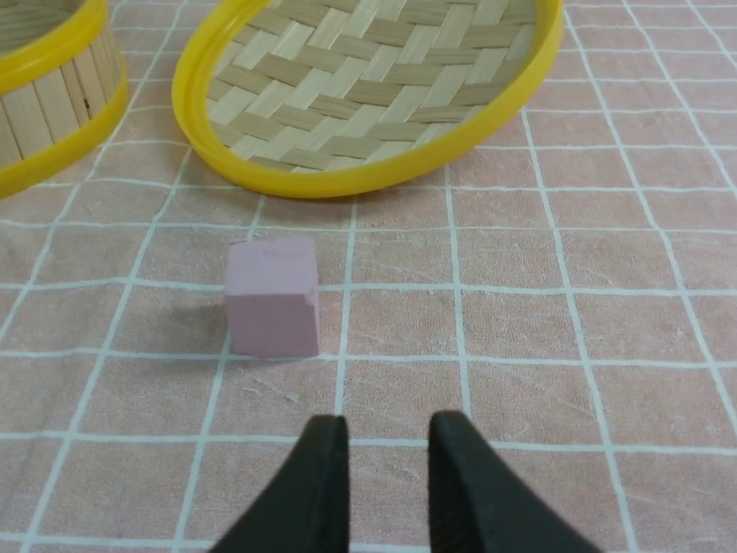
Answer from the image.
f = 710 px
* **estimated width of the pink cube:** 0.04 m
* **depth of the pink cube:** 0.27 m
